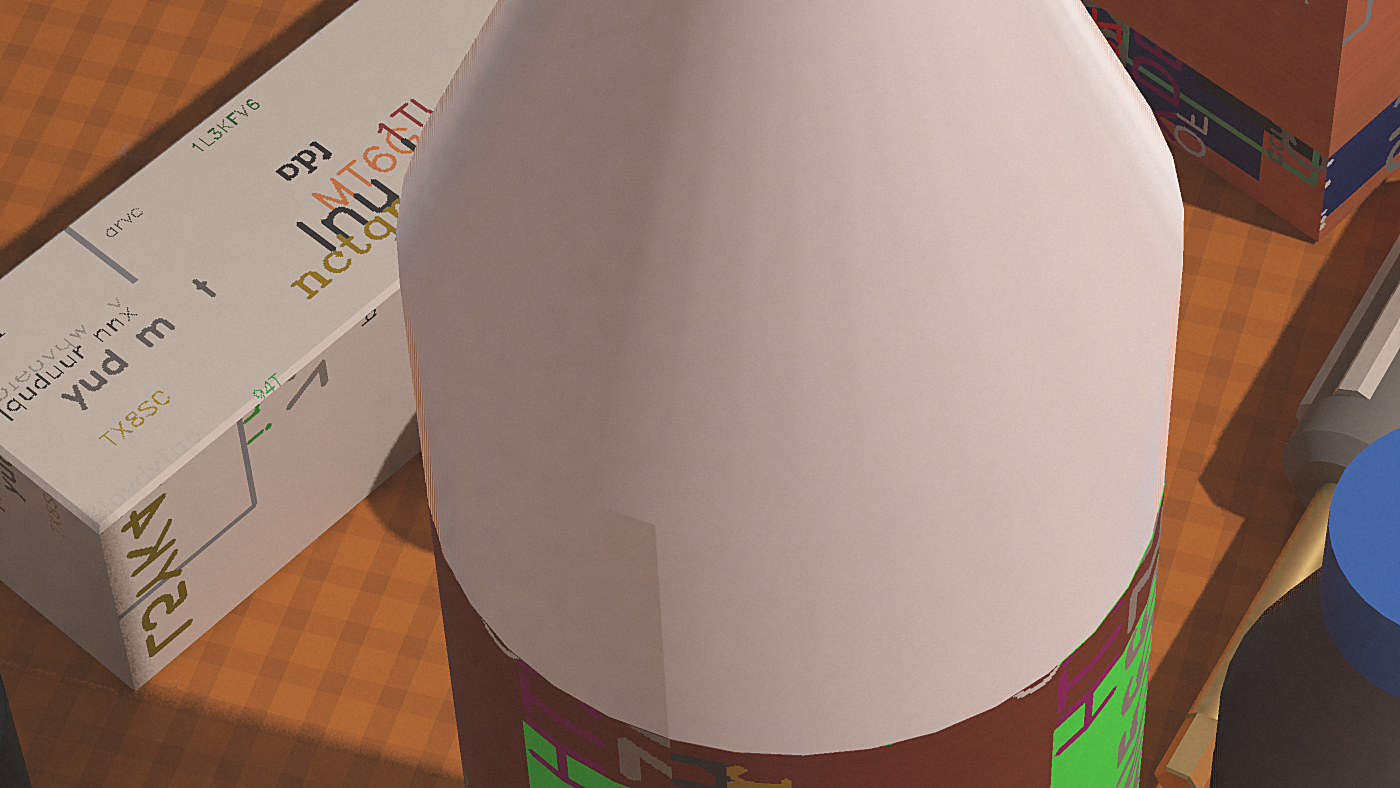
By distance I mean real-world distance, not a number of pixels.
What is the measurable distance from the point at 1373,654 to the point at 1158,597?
150 mm

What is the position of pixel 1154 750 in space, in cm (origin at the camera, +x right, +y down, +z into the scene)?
(6.2, 4.9, 62.4)

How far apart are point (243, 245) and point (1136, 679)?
0.635 feet

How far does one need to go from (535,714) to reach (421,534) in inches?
7.48

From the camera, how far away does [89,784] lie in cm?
62.6

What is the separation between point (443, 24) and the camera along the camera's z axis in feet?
2.151

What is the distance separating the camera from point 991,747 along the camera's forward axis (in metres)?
0.455

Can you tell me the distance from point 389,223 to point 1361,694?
187 mm

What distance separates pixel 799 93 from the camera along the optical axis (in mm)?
396

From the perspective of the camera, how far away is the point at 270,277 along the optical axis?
2.062 ft

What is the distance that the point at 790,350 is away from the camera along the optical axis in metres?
0.409

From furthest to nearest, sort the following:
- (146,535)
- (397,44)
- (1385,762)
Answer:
(397,44)
(146,535)
(1385,762)

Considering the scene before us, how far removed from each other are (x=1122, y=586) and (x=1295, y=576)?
6.74 inches

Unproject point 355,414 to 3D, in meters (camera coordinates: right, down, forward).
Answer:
(-0.048, 0.003, 0.638)

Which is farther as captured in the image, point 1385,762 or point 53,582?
point 53,582

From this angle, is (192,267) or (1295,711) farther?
(192,267)

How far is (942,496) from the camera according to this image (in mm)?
419

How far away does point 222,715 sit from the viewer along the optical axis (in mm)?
632

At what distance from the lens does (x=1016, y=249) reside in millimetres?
412

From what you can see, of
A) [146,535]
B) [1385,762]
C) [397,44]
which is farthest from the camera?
[397,44]

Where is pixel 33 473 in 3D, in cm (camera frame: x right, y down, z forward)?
(-8.9, 1.1, 61.0)

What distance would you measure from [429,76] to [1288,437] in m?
0.133
